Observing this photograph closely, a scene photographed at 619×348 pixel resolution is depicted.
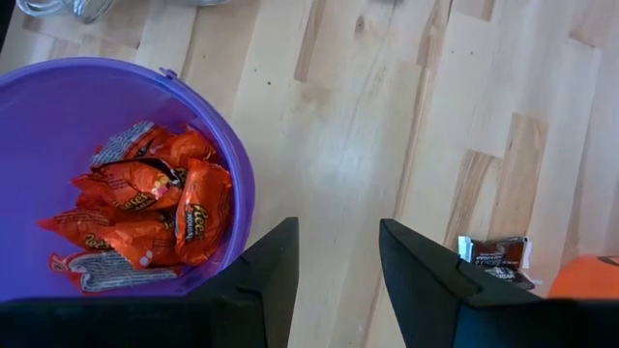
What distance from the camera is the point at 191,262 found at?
0.701 ft

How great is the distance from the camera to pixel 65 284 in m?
0.187

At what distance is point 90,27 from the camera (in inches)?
10.08

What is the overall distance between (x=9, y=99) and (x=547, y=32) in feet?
1.436

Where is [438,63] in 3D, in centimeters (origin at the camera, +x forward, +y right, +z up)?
(30.0, 12.2, 11.0)

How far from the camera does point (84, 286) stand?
7.24 inches

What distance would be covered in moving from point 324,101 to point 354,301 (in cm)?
18.3

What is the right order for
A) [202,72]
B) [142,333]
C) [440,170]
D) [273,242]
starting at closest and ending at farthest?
1. [142,333]
2. [273,242]
3. [202,72]
4. [440,170]

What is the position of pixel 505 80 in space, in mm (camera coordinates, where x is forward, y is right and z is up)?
(310, 193, 96)

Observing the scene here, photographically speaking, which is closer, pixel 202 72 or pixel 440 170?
pixel 202 72

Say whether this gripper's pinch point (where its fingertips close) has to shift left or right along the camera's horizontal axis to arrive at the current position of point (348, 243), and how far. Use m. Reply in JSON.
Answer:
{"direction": "right", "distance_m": 0.023}

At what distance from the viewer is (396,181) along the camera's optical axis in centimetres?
29.2

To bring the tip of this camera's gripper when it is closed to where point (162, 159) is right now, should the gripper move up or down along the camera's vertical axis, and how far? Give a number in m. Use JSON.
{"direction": "up", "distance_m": 0.031}

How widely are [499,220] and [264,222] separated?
22.9 cm

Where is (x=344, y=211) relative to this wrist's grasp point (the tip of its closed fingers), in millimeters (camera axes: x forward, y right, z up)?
(175, 19, -12)

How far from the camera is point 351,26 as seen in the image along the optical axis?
0.288 metres

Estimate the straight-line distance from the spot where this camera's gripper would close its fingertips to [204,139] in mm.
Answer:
137

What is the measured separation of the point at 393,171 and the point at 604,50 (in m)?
0.267

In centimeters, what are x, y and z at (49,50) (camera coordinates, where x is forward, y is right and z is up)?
(25.1, -21.3, 10.3)

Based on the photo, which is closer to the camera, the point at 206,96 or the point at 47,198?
the point at 47,198

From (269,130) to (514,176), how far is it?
244 mm

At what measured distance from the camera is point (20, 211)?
18.3cm

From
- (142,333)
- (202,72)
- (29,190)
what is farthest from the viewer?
(202,72)

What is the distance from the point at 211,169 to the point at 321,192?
0.112 metres

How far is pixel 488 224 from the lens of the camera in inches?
12.01

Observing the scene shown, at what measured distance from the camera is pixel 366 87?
289mm
